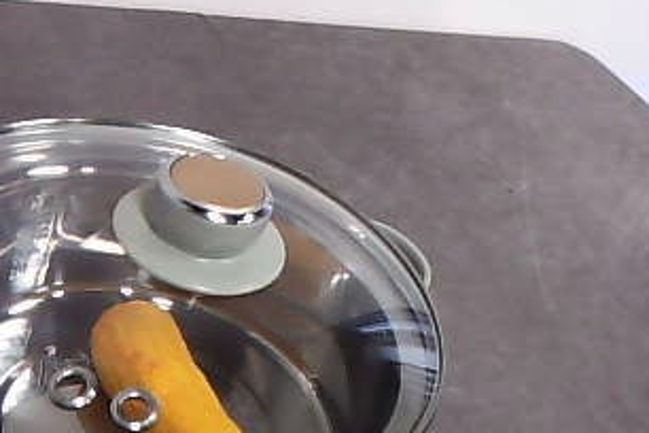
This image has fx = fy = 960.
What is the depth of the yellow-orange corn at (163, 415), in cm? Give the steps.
Real size ≈ 3.7 cm
Endpoints: (137, 432), (211, 386)
Size in the image = √((211 − 137)² + (432 − 386)²) = 87 px
Depth = focal length × real size ÷ size in the image = 960 × 3.7 ÷ 87 = 40.8 cm
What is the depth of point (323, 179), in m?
0.773
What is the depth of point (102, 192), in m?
0.471
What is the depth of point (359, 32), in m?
1.011
